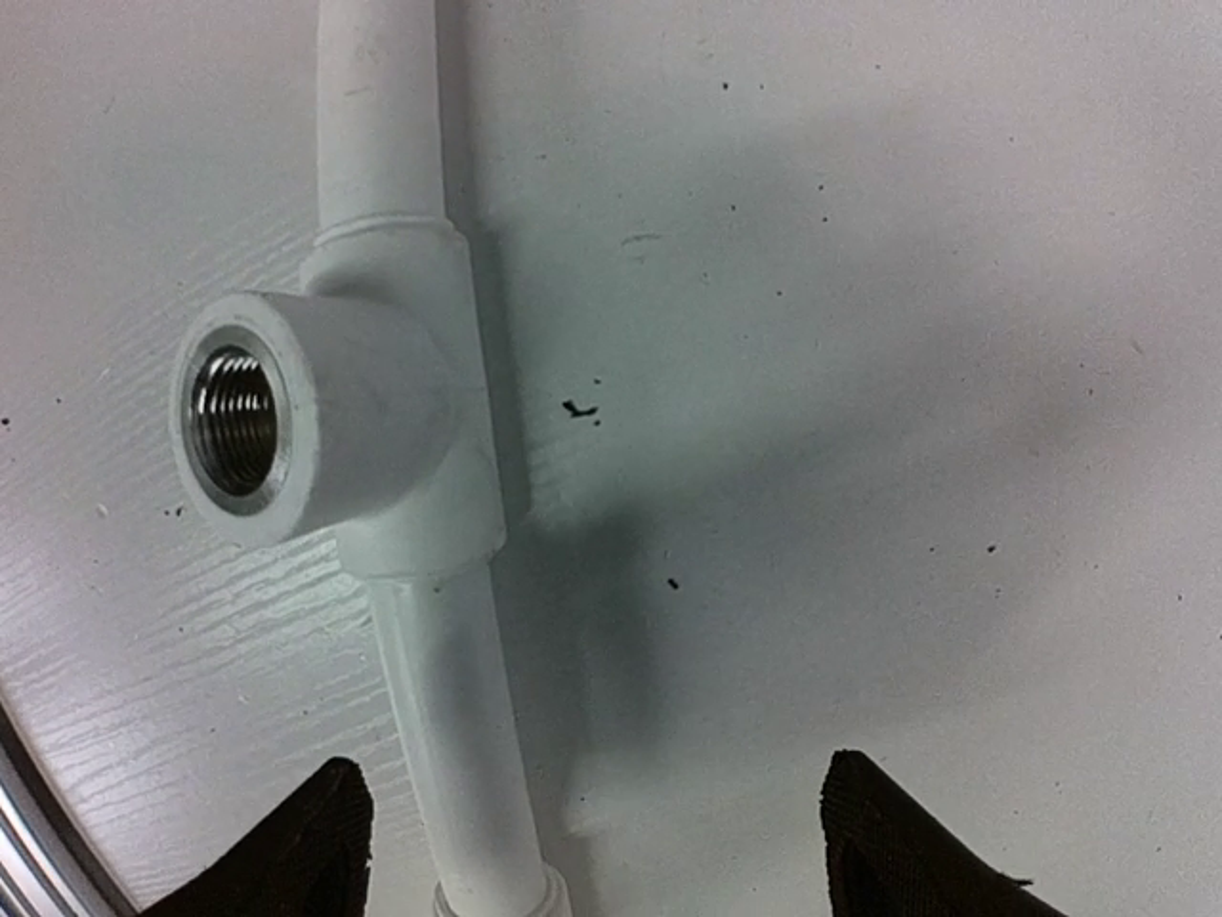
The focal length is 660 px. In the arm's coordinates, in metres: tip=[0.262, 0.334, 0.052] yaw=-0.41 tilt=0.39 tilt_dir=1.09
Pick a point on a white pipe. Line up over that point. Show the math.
White pipe: pixel (440, 639)
Spot straight below the gripper: (600, 663)
Error right in the image ≈ -0.032 m
Error up in the image ≈ 0.013 m
Image right, in the arm's axes = (cos(yaw), sin(yaw)) = (cos(-0.41), sin(-0.41)) = (0.917, -0.399)
Image up, in the arm's axes = (-sin(yaw), cos(yaw)) = (0.399, 0.917)
Move = error right × image right + error up × image up = -0.032 × (0.917, -0.399) + 0.013 × (0.399, 0.917) = (-0.024, 0.025) m
New position = tip + move = (0.262, 0.334) + (-0.024, 0.025) = (0.238, 0.359) m
Length of the move = √((-0.024)² + 0.025²) = 0.035 m
Lined up already (within 0.02 m)? 0.035 ≥ 0.02, so no
